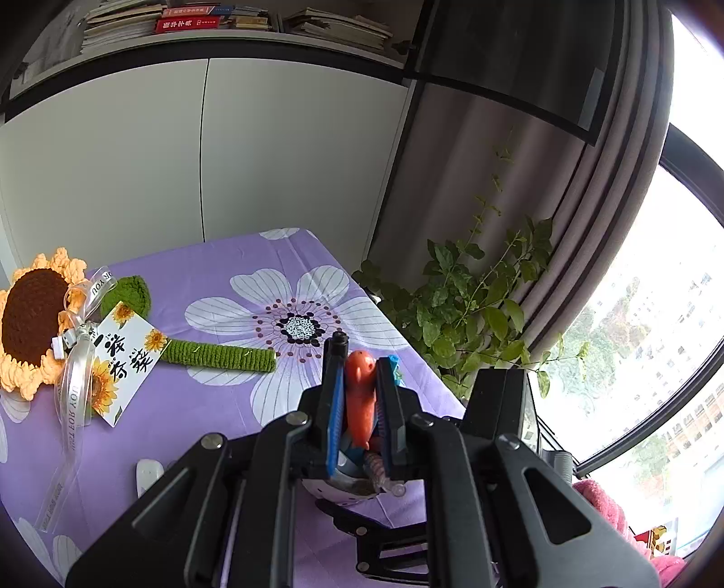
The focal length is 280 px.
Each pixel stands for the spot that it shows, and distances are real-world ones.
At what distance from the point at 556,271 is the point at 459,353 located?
0.306 metres

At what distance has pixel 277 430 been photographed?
7.3 cm

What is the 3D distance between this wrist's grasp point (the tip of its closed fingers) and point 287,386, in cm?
14.8

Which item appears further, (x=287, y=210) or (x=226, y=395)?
(x=287, y=210)

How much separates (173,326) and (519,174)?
0.703 meters

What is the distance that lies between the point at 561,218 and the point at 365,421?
622mm

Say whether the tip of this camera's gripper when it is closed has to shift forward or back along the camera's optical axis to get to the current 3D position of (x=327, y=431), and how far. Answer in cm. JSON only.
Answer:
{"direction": "back", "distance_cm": 5.6}

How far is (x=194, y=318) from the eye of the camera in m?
0.277

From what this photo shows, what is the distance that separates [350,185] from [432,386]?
61.5 centimetres

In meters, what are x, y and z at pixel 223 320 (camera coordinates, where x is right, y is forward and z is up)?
(-0.160, 0.288, -0.028)

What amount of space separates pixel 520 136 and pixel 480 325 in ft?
1.511

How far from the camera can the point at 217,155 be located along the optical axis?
0.467m

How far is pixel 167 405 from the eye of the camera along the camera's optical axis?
19.4 cm

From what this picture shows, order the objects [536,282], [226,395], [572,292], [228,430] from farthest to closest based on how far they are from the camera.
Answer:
[536,282] > [572,292] > [226,395] > [228,430]

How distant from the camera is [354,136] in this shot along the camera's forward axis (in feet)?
2.058

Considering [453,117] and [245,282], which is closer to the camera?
[245,282]

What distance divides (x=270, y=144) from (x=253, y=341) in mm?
462

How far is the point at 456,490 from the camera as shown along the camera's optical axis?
0.162 ft

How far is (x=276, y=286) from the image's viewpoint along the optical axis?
35.1 centimetres

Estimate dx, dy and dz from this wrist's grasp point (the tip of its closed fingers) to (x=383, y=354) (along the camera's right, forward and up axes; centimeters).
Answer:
(2.3, 17.9, -3.1)

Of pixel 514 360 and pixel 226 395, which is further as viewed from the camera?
pixel 514 360

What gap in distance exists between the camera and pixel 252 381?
0.798 ft

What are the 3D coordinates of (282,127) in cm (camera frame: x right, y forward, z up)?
(-17.8, 51.0, 36.8)

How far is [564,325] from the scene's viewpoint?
535 mm

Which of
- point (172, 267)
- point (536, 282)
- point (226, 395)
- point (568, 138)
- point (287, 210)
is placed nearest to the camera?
point (226, 395)

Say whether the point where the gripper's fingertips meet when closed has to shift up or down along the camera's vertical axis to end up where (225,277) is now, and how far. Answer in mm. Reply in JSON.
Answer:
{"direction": "up", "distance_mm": 59}

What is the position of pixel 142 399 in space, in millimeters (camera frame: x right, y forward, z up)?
(-208, 187, -98)
